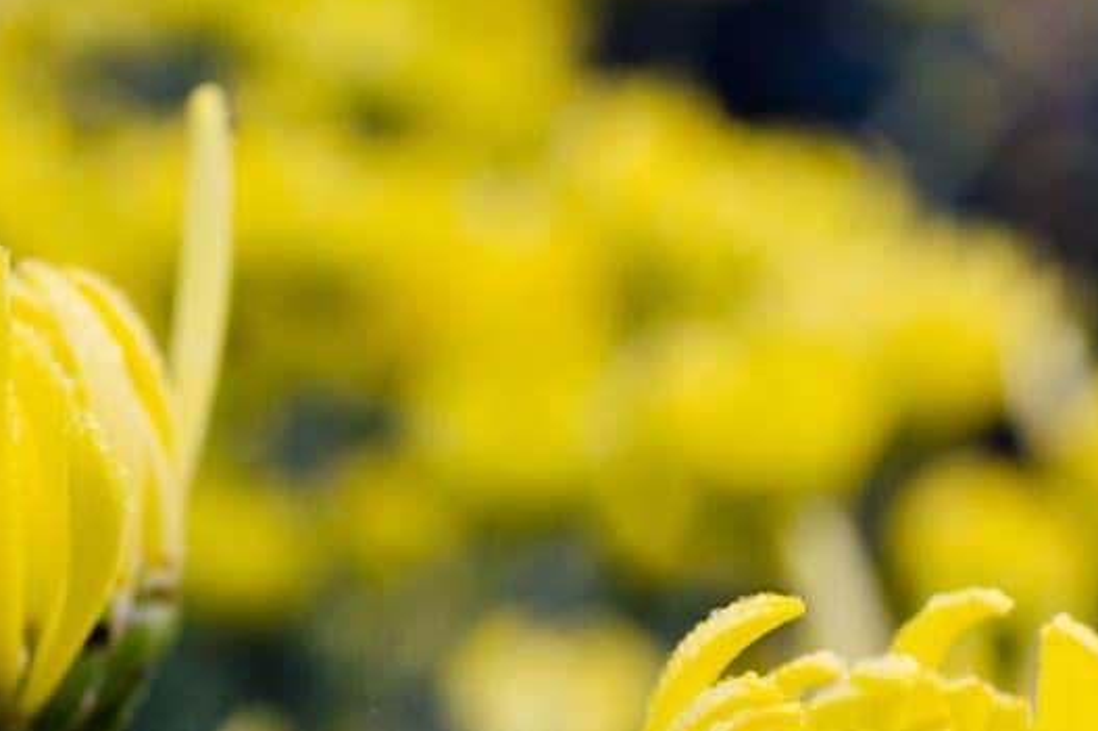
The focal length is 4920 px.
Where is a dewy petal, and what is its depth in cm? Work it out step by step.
Position in the image: (203, 273)
Edges: (188, 482), (215, 84)
Apparent span = √((215 − 188)² + (482 − 84)²) = 399 px
Physical span ≈ 2.8 cm
Depth = focal length × physical span / apparent span = 4920 × 2.8 / 399 = 34.5 cm
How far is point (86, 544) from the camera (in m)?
0.33
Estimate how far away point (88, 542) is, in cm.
32.9
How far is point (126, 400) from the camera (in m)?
0.33
